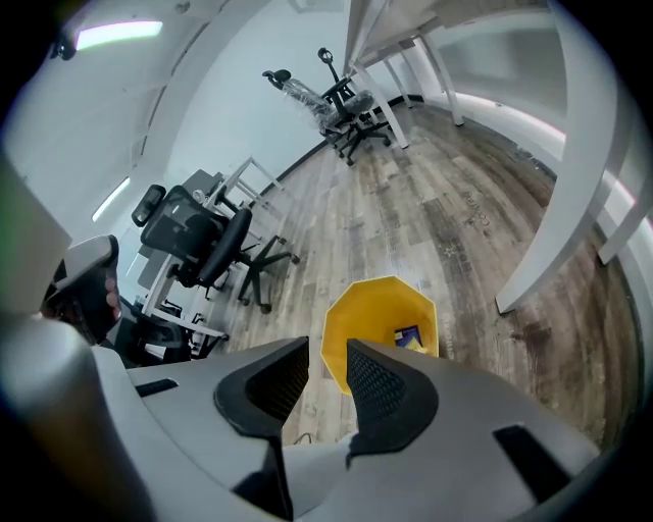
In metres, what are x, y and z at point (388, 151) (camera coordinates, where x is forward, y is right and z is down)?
(1.040, 0.496, -0.903)

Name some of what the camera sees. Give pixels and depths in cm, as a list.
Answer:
- can [362,325]: 35.7 cm

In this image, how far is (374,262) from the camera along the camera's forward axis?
2.144 ft

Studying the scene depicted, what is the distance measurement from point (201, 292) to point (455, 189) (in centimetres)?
420.4

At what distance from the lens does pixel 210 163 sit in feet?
8.092

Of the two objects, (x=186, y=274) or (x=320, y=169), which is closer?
(x=186, y=274)

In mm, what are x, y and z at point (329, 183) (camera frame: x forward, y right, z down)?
(1389, 23, -773)

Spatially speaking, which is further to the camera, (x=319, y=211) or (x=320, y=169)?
(x=320, y=169)

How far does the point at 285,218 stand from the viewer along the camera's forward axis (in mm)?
1618

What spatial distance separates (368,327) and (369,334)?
27 millimetres

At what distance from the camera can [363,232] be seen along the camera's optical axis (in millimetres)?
785

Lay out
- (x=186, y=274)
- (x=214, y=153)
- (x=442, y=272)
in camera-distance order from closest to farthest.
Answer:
(x=442, y=272) → (x=186, y=274) → (x=214, y=153)

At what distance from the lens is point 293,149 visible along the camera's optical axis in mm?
2408

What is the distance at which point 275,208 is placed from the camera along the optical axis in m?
2.073

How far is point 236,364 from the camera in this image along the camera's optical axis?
61mm

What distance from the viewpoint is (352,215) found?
0.913 meters

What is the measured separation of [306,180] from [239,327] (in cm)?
182.6

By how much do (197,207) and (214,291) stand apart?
5.755ft
